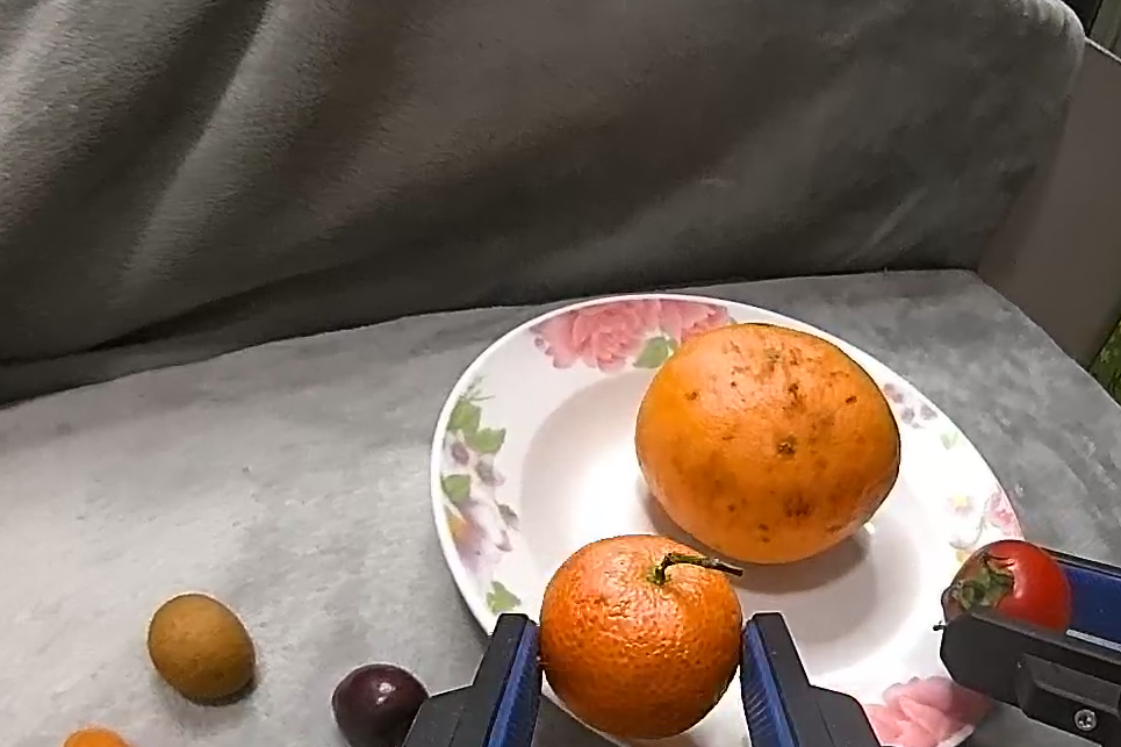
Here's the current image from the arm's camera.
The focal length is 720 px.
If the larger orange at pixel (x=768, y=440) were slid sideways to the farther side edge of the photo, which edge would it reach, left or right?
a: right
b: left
b
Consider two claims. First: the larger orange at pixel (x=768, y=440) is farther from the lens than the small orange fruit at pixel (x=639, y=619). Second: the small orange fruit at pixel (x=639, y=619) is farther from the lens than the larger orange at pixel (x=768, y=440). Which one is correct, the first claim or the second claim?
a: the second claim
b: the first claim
b
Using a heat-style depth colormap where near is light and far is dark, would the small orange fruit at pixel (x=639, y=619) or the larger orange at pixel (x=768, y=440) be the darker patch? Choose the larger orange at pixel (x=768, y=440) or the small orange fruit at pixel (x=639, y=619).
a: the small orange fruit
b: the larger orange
b
